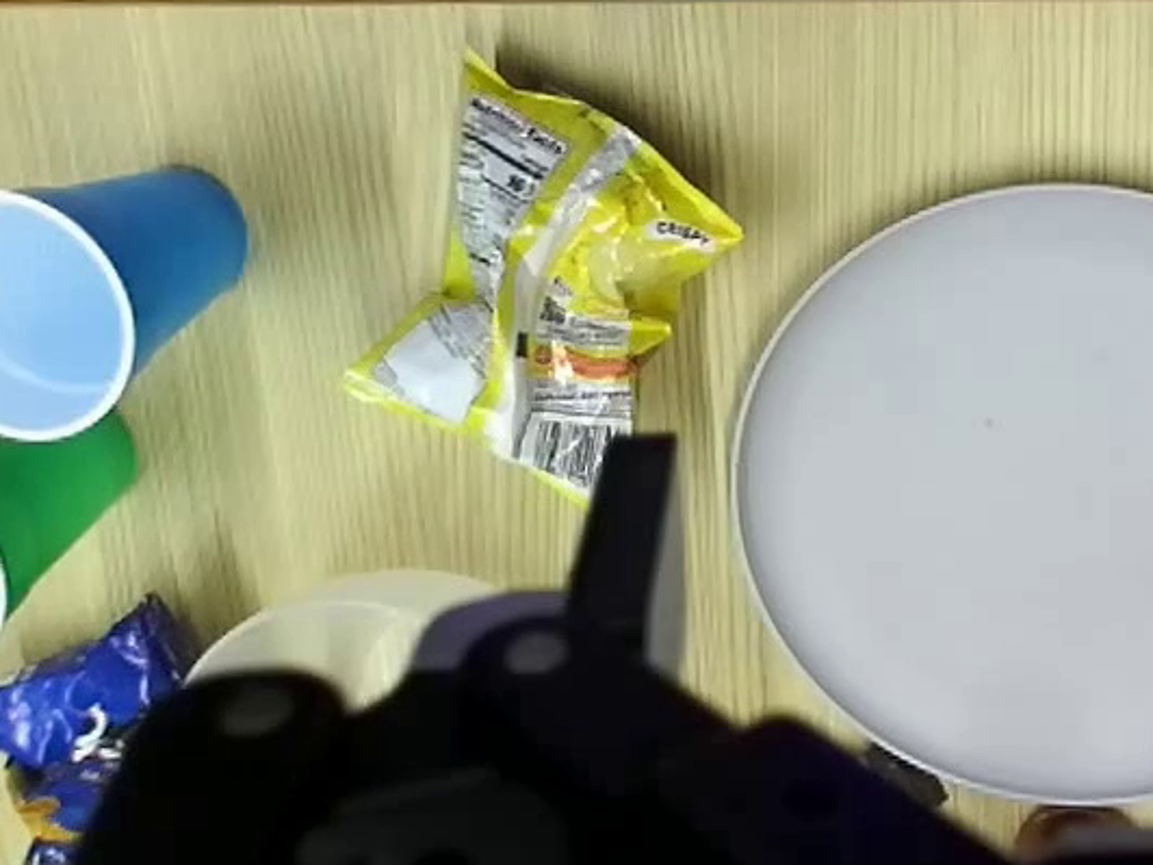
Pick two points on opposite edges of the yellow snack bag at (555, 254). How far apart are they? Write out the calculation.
True size ≈ 13.0 cm
Endpoints: (475, 436), (614, 123)
Apparent size = sqrt((614 - 475)^2 + (436 - 123)^2) = 342 px
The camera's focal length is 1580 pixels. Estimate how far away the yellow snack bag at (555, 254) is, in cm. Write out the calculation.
Depth = focal length * true size / apparent size = 1580 * 13.0 / 342 = 60.1 cm
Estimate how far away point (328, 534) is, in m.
0.705
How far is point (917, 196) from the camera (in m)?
0.609
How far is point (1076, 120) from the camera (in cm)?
58.9
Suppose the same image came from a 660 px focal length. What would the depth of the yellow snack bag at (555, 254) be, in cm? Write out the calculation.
Depth = focal length * true size / apparent size = 660 * 13.0 / 342 = 25.1 cm
